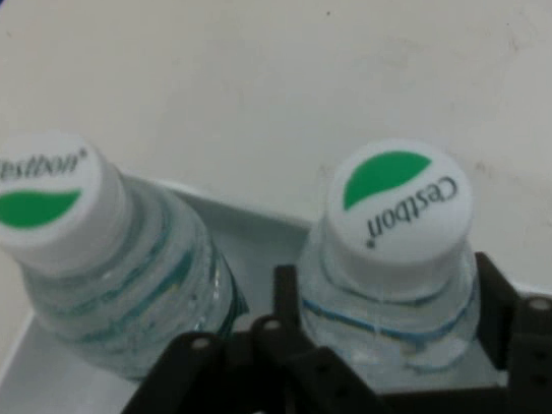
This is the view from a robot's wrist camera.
[request] How much distance separates the camera from the point at <508, 317>?
[reply] ~15.8cm.
[request] am i right that the point at <32, 175> is further from camera than the point at <20, 90>
(yes/no)
[reply] No.
[request] From where this photo was taken, how far away is the point at <9, 269>?
[reply] ~35.1cm.
[request] What's the distance to the point at <420, 178> from the camera position?
[reply] ~14.6cm.
